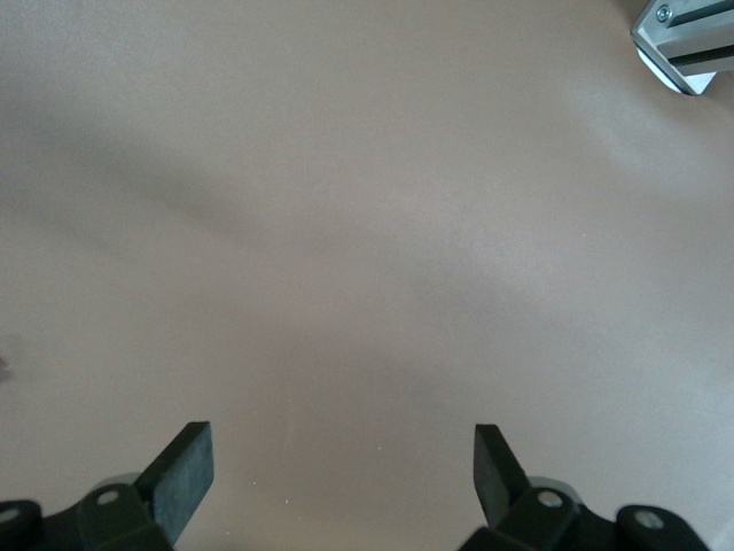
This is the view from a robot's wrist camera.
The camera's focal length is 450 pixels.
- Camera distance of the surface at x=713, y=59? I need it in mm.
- roughly 315 millimetres
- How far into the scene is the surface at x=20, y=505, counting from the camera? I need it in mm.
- roughly 100 millimetres
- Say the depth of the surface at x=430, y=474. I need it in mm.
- roughly 421 millimetres
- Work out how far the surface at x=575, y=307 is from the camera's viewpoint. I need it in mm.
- roughly 397 millimetres
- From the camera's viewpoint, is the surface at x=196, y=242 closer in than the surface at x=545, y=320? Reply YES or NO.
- YES
